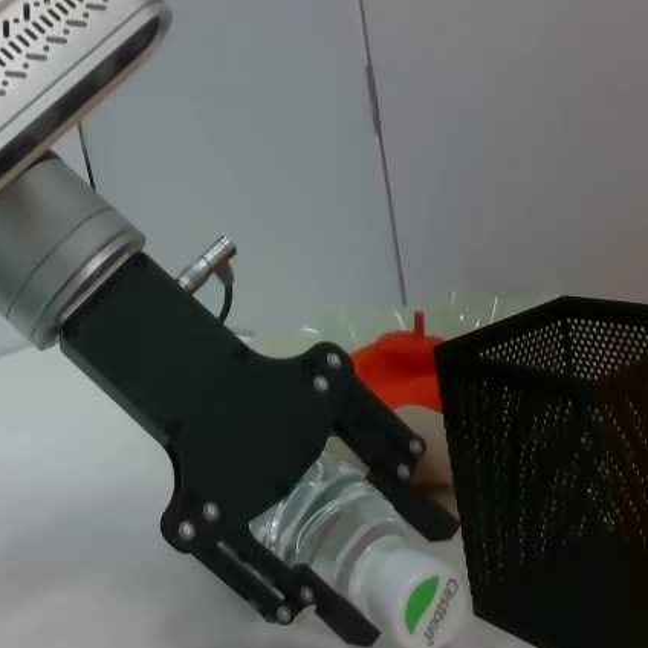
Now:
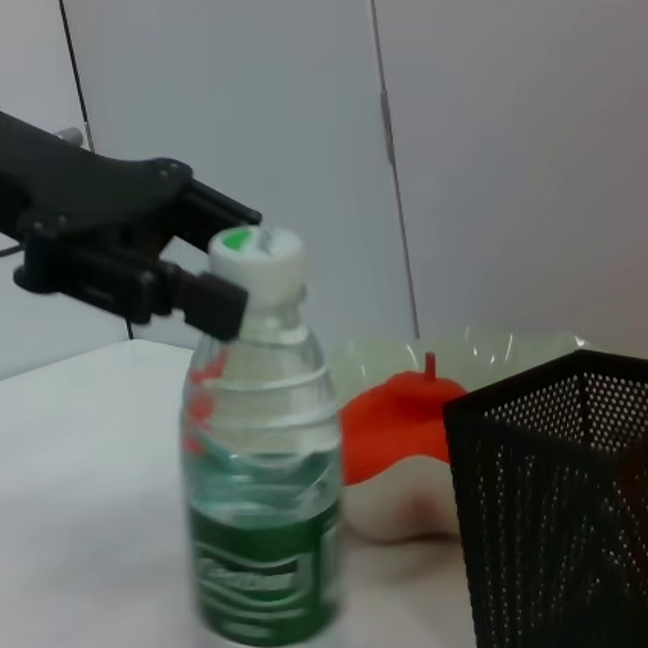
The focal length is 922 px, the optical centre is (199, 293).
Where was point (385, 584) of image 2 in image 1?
hidden
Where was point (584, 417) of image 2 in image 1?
[568, 362]
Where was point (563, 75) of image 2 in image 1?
[543, 41]
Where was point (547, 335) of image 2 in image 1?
[531, 296]
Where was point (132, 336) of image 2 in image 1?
hidden
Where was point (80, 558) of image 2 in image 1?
[82, 519]
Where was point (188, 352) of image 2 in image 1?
hidden
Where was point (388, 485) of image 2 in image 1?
hidden
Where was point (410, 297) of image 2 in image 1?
[397, 265]
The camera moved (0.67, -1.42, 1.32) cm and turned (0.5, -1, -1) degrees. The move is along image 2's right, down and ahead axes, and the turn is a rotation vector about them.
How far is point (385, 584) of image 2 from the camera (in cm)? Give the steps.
Match in image 1: hidden, so can't triangulate
Depth ~ 42.4 cm
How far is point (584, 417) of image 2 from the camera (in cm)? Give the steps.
Match in image 1: (568, 362)
Lens distortion: small
Without the rotation = (568, 362) rotated by (-0.5, 1, 1) degrees = (586, 377)
Parallax in y = 377 - 417 = -40 px
Pixels from centre = 377 - 293 = 84 px
Depth = (focal length * move down - pixels from centre * move ahead) / parallax = (922 * (-1.42) - 84 * 1.32) / (-40) = (-1309.24 - 110.88) / (-40) = -1420.12 / (-40) = 35.5 cm
